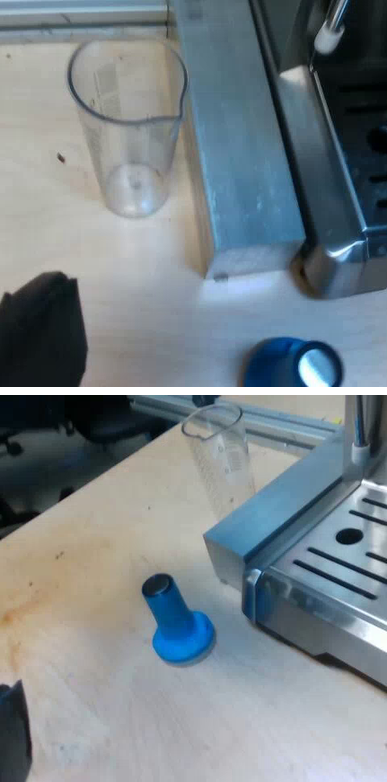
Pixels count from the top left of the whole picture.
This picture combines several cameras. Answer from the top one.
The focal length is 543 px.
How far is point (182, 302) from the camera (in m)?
0.317
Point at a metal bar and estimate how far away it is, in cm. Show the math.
Pixel: (238, 154)
Endpoints: (193, 118), (274, 107)
Size in the image = sqrt((274 - 193)^2 + (118 - 107)^2) = 82 px
Physical size: about 4.9 cm
Distance = focal length * physical size / size in the image = 543 * 4.9 / 82 = 32.4 cm
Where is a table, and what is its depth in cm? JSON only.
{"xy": [9, 190], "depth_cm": 32.9}
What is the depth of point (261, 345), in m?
0.313
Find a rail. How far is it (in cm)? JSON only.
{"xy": [54, 1], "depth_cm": 36.1}
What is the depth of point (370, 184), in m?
0.305
